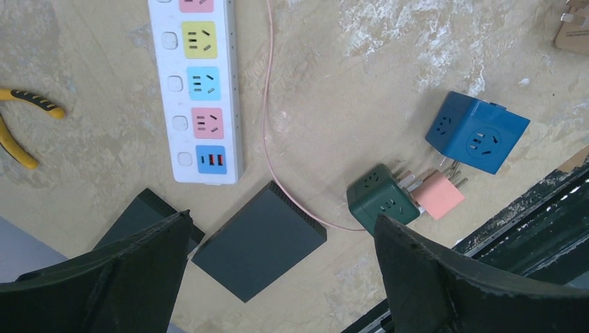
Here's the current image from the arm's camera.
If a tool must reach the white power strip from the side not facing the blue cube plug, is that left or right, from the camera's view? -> Left.
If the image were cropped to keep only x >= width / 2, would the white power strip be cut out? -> Yes.
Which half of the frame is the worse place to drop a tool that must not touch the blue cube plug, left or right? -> Right.
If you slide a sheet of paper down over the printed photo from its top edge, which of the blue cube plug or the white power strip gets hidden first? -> The white power strip.
